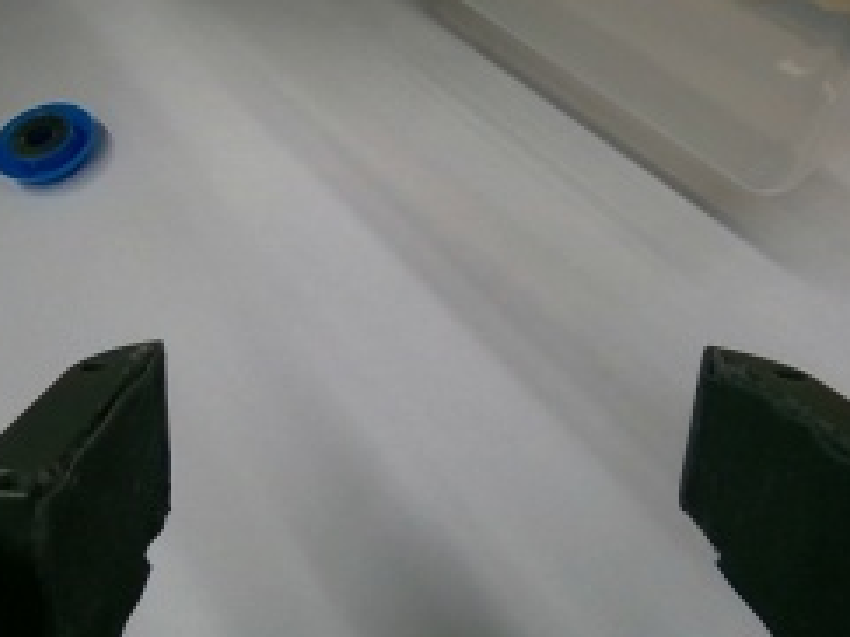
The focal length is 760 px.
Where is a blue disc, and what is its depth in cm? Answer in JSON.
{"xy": [47, 141], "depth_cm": 21.2}
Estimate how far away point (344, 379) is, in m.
0.169
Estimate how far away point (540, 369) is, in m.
0.165
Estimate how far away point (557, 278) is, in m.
0.176
